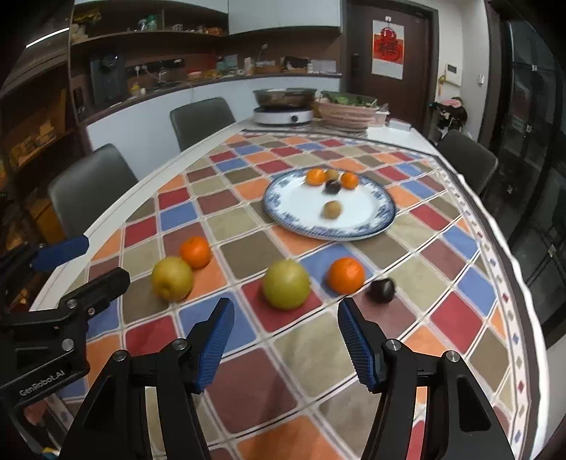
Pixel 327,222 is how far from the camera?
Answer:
30.9 cm.
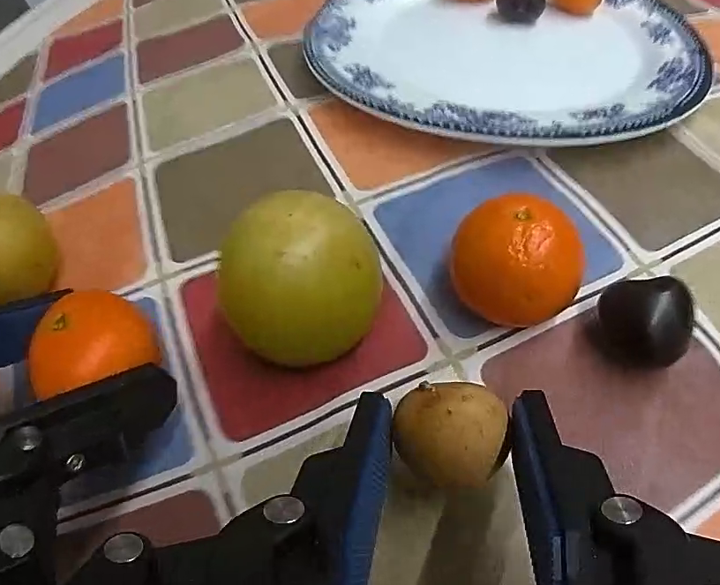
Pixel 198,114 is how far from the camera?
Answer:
25.1 cm.
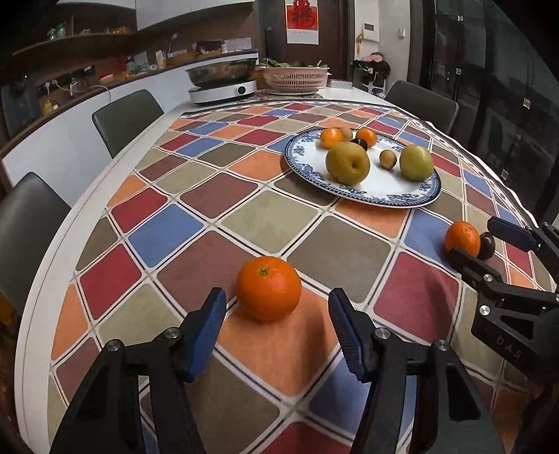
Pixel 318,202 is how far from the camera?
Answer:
20.9 cm.
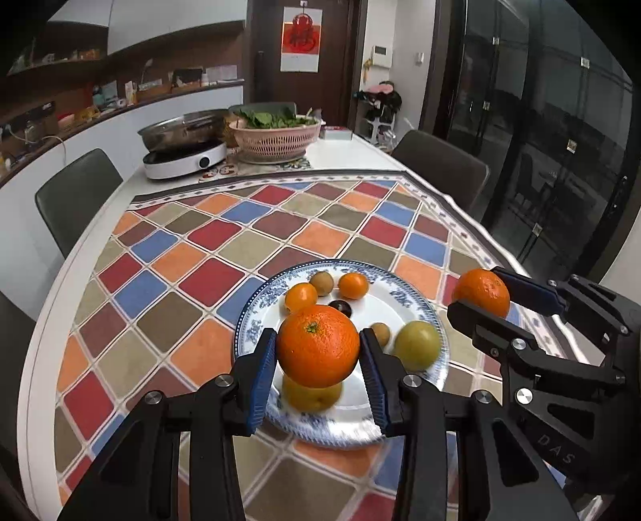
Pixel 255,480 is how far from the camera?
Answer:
13.9 cm.
